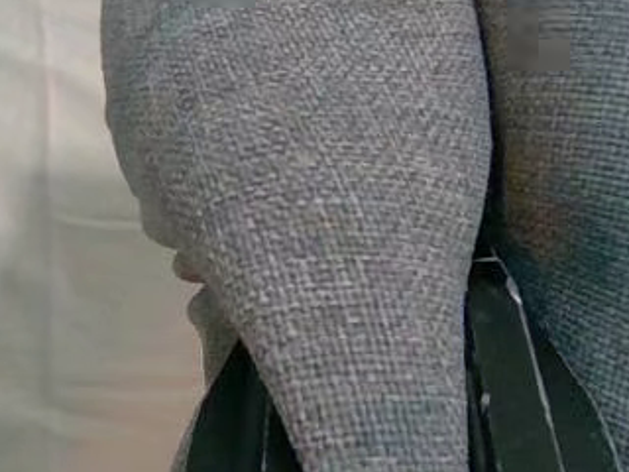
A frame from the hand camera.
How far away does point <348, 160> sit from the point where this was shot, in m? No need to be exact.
0.08
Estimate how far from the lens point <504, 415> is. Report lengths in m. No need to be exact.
0.07
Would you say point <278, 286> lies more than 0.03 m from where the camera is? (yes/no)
Yes
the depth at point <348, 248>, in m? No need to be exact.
0.07
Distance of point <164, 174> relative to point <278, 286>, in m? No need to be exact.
0.02
